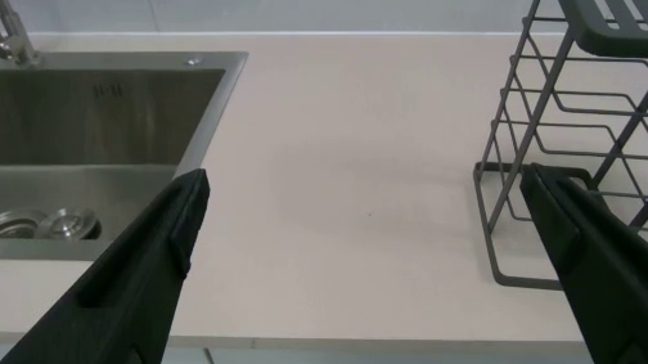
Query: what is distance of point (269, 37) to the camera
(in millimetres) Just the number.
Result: 713
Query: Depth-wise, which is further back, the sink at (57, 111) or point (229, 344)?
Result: sink at (57, 111)
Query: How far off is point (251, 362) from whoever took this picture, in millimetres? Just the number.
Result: 338
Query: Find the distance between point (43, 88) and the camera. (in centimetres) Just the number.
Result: 64.9
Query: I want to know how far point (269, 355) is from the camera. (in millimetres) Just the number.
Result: 328
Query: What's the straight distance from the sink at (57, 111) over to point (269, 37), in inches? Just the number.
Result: 13.7
